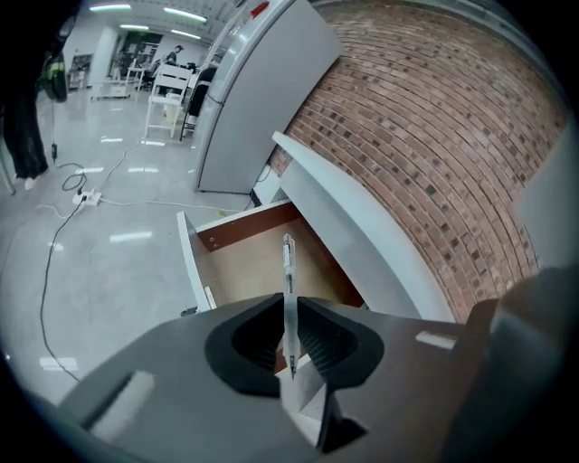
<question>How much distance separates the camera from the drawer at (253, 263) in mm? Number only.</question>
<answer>328</answer>
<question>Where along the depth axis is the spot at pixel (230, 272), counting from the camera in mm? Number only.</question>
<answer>302</answer>
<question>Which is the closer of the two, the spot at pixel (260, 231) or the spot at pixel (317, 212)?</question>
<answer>spot at pixel (317, 212)</answer>
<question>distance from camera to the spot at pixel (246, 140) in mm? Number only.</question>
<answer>856</answer>
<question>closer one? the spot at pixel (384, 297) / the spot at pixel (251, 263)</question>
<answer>spot at pixel (384, 297)</answer>
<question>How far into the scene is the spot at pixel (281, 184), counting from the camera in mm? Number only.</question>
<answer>279</answer>
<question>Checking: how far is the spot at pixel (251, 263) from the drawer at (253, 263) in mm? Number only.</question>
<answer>4</answer>
